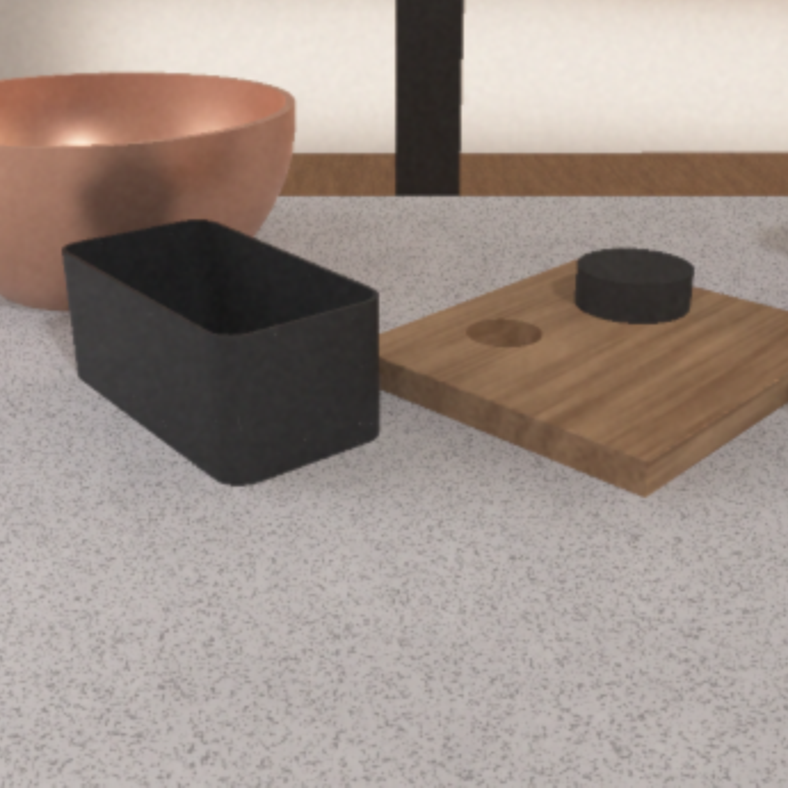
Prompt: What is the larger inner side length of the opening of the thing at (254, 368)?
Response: Approx. 11.2 centimeters

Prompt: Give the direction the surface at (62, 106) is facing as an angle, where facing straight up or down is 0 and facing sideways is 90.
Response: Approx. 82°

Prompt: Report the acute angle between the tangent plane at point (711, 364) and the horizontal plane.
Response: Approx. 0°

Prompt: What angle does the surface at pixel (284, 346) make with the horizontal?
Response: Approx. 90°

